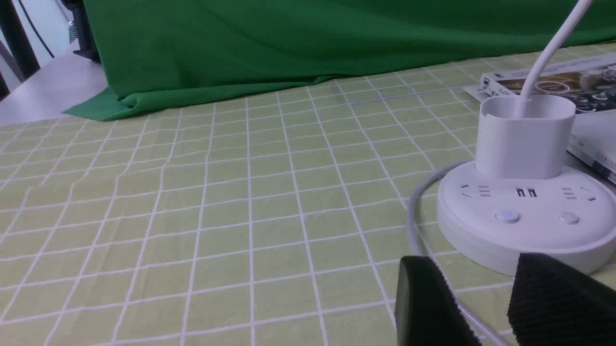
Q1. Which is the far one, the spot at (233, 70) or the spot at (535, 193)?
A1. The spot at (233, 70) lies farther out.

Q2. Give me the range from the camera to the small cup @ (524, 140). I need it in cm. No need to be exact.
A2. That's 35 cm.

Q3. Camera-to-spot at (267, 60) range? I need it in cm. No need to be exact.
A3. About 68 cm from the camera.

